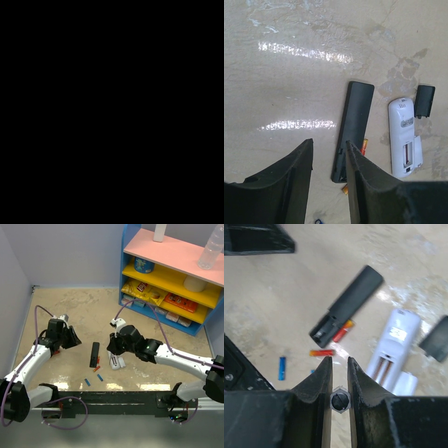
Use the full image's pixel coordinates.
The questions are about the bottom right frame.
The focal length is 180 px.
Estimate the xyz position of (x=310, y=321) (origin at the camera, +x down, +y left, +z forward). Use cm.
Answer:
(-2.5, 4.6, 32.7)

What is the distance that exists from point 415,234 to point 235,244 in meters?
0.241

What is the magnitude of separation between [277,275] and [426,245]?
0.859 feet

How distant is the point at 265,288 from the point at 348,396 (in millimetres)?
327

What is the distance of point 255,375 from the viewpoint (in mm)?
363

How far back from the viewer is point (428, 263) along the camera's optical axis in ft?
0.853

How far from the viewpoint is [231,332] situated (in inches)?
15.62

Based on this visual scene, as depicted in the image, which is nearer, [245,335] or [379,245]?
[379,245]

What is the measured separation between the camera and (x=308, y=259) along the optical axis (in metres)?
0.334

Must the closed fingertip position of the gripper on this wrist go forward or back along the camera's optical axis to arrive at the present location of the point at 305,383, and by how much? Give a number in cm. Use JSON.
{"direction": "back", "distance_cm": 5.8}

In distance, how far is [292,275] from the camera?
1.134ft

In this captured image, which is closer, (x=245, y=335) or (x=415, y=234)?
(x=415, y=234)

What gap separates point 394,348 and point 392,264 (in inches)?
5.15

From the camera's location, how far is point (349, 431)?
0.959 feet

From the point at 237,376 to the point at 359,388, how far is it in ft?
1.181

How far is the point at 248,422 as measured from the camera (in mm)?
31

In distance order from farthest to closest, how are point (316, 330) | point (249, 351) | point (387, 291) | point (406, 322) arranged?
point (249, 351)
point (316, 330)
point (387, 291)
point (406, 322)

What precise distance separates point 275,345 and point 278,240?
0.196 meters

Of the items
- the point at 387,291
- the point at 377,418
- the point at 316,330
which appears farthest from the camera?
the point at 316,330

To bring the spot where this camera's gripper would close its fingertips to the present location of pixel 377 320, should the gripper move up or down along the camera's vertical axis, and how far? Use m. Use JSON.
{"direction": "up", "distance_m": 0.044}

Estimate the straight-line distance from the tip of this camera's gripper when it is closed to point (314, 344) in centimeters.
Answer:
17.8

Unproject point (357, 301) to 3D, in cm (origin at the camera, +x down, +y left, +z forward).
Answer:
(-5.4, -3.4, 28.5)

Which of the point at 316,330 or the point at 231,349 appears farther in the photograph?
the point at 231,349

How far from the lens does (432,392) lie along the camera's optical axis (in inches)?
9.87

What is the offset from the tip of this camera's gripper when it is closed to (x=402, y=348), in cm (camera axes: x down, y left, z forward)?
(-0.2, -8.8, 10.1)

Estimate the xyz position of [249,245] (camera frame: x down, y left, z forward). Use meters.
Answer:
(-0.093, 0.089, 0.192)

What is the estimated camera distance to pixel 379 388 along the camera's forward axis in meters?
0.082
